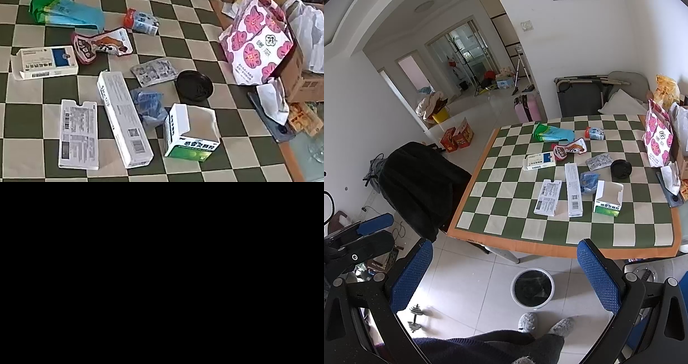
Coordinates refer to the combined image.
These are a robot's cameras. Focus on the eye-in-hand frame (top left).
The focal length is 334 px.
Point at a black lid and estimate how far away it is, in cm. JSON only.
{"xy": [195, 85], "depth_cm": 77.8}
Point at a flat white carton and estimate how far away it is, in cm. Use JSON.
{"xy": [78, 134], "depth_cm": 59.8}
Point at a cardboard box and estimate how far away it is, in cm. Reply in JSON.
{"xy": [317, 77], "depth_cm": 78.6}
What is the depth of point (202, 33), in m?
0.95
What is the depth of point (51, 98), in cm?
62.6
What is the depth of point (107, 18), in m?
0.84
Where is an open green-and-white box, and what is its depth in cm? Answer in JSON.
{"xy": [191, 131], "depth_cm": 60.5}
